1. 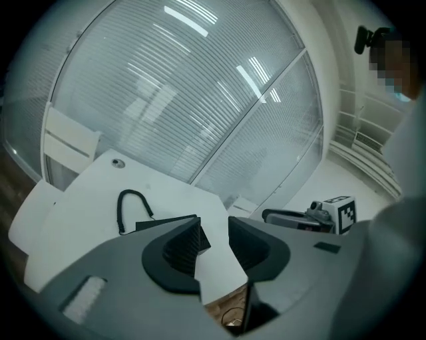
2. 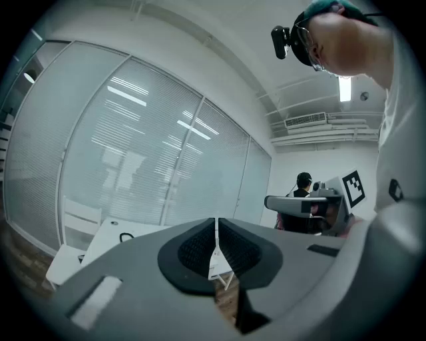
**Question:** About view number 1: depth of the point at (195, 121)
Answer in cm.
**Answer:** The depth is 49.9 cm.

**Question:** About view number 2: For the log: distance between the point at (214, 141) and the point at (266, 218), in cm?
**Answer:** Just about 202.3 cm.

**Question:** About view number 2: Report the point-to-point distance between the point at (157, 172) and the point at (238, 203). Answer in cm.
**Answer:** That's roughly 124.4 cm.

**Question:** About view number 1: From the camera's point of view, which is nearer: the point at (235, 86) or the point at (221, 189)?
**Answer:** The point at (235, 86) is nearer the lens.

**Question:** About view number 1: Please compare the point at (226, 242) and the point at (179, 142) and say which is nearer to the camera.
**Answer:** The point at (226, 242) is closer.

